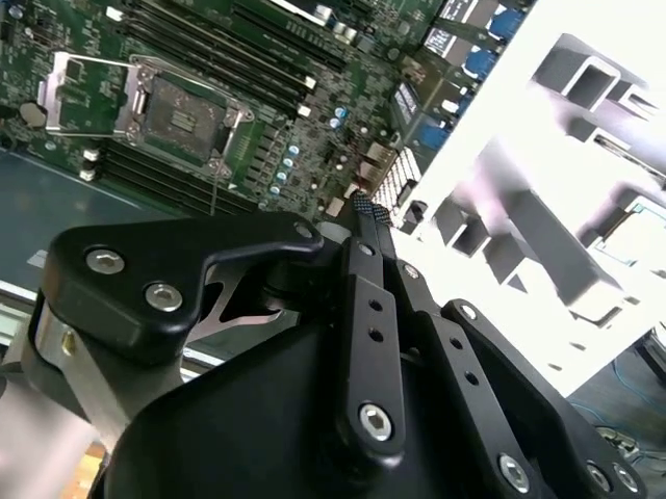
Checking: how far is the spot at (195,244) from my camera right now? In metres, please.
Around 0.089 m.
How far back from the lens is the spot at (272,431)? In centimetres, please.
Around 6.1 cm.
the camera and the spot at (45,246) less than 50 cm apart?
Yes.
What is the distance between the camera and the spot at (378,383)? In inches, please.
Around 2.8 in.
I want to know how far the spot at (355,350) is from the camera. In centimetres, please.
Around 7.5 cm.
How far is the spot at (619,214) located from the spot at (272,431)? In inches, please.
Around 16.8 in.
